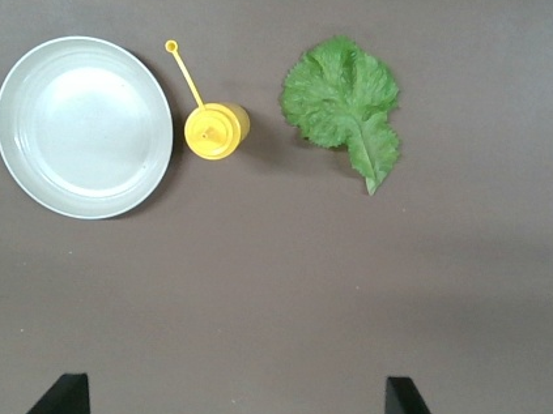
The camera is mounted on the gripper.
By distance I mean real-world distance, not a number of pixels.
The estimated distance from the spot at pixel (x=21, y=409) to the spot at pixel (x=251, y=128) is 46.8 cm.
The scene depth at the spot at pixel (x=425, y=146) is 56.0 cm.
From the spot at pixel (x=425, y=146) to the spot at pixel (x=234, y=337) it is 31.6 cm.
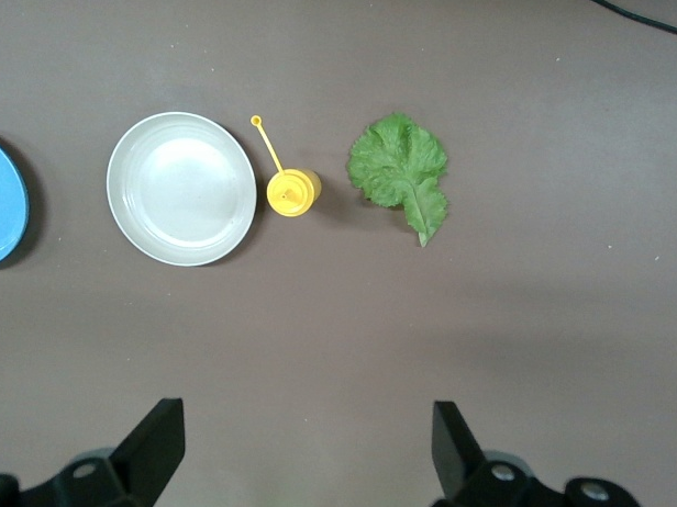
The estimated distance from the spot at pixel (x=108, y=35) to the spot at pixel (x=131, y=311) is 36.8 cm.
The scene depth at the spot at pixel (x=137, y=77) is 54.8 cm.
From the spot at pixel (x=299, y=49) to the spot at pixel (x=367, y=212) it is 22.2 cm.
